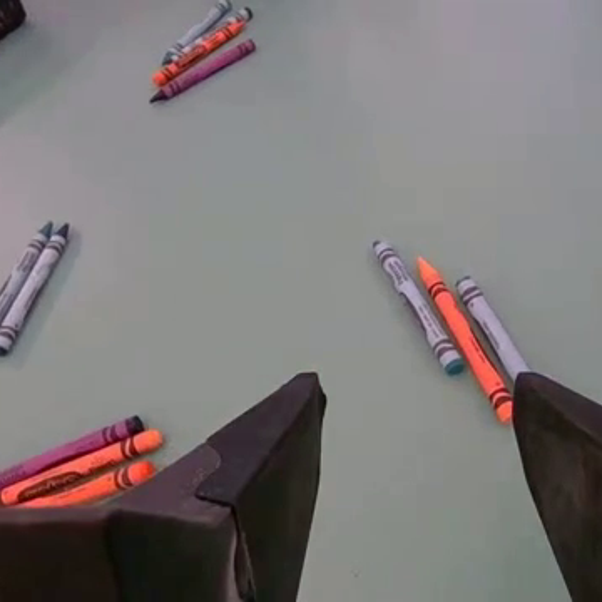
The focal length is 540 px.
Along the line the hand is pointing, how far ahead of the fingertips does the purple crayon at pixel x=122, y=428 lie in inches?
4.2in
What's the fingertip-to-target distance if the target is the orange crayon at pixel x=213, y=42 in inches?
16.3in
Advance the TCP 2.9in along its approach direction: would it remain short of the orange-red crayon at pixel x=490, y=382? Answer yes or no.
yes
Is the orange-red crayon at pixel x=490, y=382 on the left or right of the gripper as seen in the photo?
right
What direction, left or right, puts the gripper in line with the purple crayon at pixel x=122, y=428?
left
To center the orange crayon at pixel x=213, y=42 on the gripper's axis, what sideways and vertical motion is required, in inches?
left 5.3in, then up 4.3in
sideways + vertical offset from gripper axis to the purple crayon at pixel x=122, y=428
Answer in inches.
left 4.6in, then down 2.9in
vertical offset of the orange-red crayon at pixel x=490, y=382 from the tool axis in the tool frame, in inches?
down 1.9in
